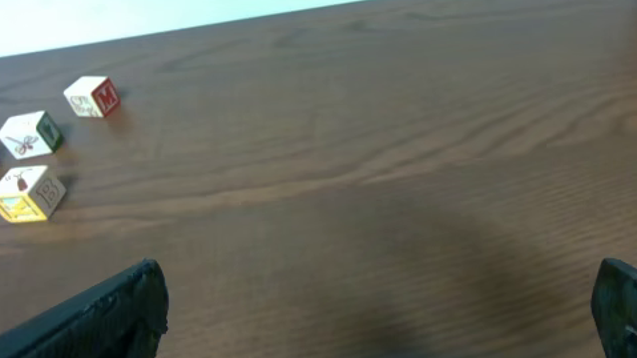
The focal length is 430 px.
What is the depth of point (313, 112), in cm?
40.7
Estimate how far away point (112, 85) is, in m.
0.433
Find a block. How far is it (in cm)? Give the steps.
Pixel: (25, 196)
Opposite edges: (5, 176), (50, 213)
Apparent size = √((50 − 5)² + (213 − 176)²) = 58 px
Real size ≈ 4.3 cm
Distance from the camera = focal length × real size / apparent size = 430 × 4.3 / 58 = 31.9 cm
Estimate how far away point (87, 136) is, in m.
0.403
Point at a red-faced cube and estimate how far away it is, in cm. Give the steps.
Pixel: (91, 95)
Opposite edges: (74, 111), (111, 82)
Apparent size = √((111 − 74)² + (111 − 82)²) = 47 px
Real size ≈ 4.4 cm
Distance from the camera = focal length × real size / apparent size = 430 × 4.4 / 47 = 40.3 cm
